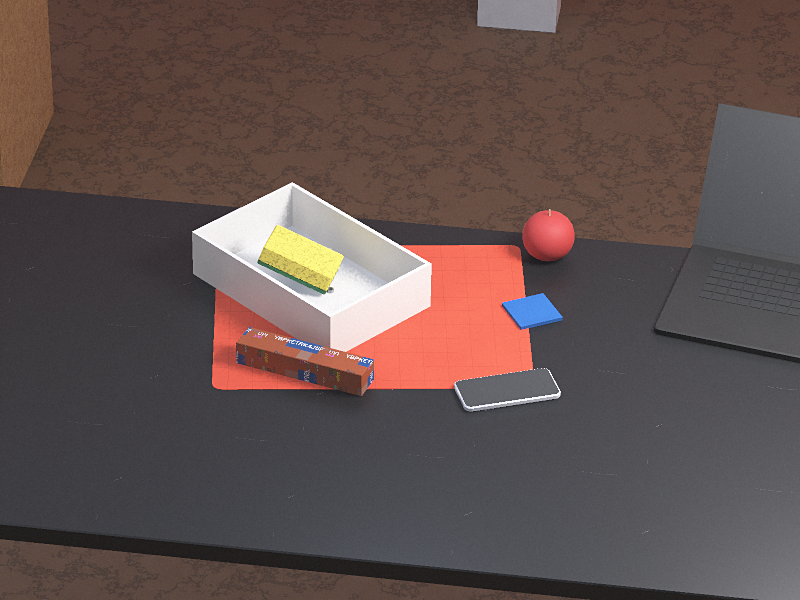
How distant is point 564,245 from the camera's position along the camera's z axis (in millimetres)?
4676

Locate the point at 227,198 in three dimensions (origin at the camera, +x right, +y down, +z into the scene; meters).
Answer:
(-0.349, -0.205, 6.355)

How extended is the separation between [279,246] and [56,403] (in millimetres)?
432

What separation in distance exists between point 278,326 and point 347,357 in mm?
164

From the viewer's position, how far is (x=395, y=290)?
14.867ft

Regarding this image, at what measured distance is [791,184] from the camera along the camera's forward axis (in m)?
4.693

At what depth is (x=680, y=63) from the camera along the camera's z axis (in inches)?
268.82

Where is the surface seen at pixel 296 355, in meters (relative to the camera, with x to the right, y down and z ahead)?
(-0.146, 0.078, 4.438)

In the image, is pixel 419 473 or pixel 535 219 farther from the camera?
pixel 535 219

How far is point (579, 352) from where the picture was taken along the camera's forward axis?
451.9 cm

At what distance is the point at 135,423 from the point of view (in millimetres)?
4363

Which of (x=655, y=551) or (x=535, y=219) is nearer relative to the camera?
(x=655, y=551)

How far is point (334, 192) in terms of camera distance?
6.379 meters

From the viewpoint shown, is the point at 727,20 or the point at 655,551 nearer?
the point at 655,551

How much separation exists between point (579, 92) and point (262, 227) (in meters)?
2.106

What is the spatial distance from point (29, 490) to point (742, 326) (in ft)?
3.509

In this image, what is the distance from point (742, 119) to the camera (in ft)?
15.454
